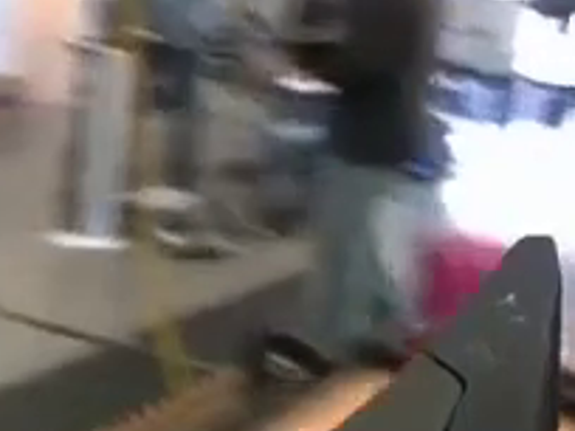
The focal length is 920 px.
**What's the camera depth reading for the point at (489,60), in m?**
5.16

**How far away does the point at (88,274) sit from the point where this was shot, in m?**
3.98

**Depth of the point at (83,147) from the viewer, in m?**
4.50

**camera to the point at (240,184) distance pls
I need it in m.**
5.00

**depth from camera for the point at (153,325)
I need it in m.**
3.45

